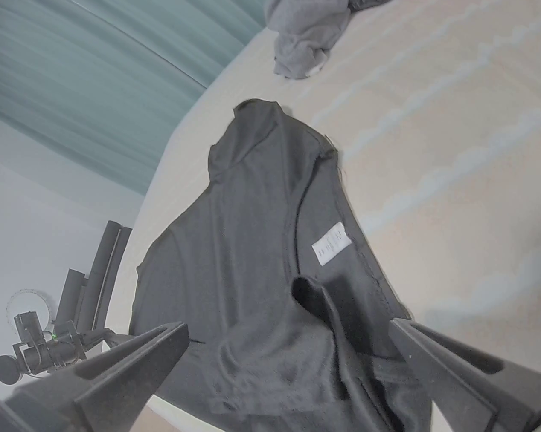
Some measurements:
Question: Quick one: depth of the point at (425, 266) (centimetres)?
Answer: 11.1

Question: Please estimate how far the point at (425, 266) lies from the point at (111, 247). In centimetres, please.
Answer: 264.7

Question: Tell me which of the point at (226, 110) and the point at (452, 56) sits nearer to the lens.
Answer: point at (452, 56)

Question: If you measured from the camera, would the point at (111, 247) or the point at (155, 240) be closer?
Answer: point at (155, 240)

